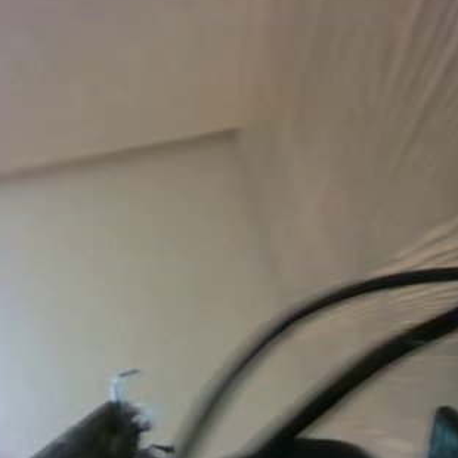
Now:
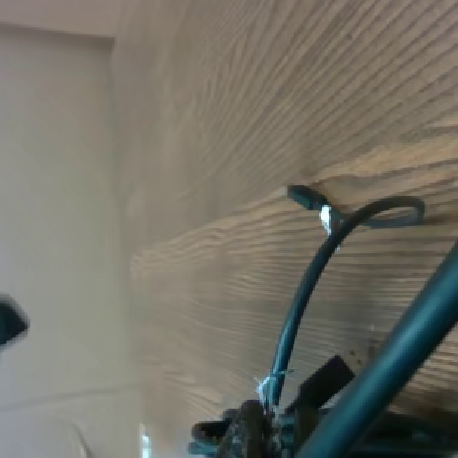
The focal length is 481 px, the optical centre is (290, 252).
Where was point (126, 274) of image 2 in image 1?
[292, 337]
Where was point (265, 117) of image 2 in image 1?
[398, 166]
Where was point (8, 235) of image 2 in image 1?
[187, 324]
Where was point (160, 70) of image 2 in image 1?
[285, 147]
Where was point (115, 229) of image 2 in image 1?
[274, 298]
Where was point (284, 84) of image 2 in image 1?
[411, 132]
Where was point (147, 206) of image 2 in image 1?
[299, 271]
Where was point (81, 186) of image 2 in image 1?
[237, 266]
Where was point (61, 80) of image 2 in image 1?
[202, 179]
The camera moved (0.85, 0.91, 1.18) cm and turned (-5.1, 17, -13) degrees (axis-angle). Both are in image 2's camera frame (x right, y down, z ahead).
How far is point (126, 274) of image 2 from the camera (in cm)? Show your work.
Same point in image 1: (292, 337)
Lens distortion: small
With the camera's turn undone = (292, 337) rotated by (5.1, -17, 13) degrees = (132, 278)
Disparity in x = 132 - 126 = 6 px, too small to triangulate
Estimated depth ≈ 85.0 cm
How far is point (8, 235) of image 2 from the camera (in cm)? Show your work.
Same point in image 1: (187, 324)
Lens distortion: small
With the camera's turn undone = (187, 324) rotated by (5.1, -17, 13) degrees = (14, 242)
Disparity in y = 242 - 235 = 7 px, too small to triangulate
Estimated depth ≈ 76.2 cm
